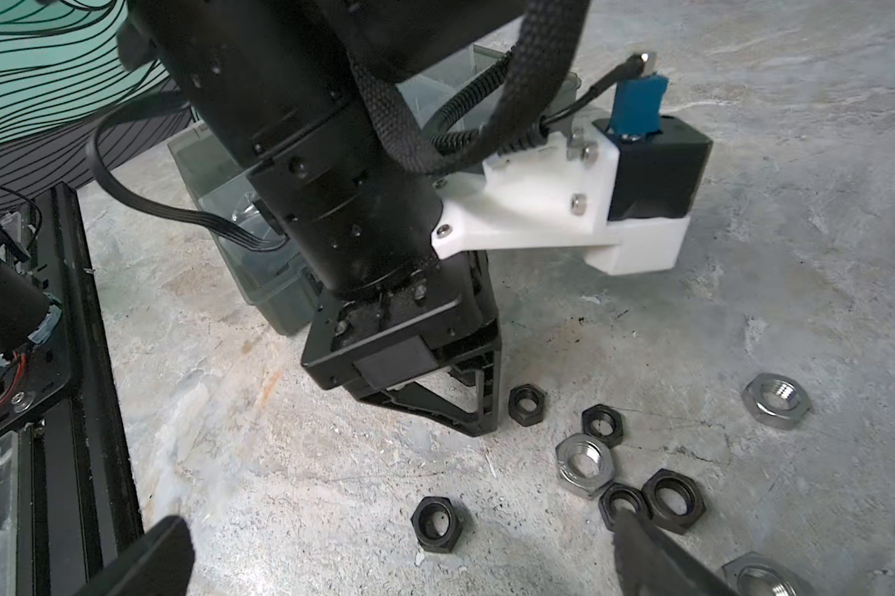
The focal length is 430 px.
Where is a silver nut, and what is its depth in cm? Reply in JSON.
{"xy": [774, 397], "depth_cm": 20.0}
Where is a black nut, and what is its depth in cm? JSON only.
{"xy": [665, 478], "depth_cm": 18.6}
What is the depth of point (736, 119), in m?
0.331
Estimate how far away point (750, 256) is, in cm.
25.4
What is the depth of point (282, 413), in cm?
27.1
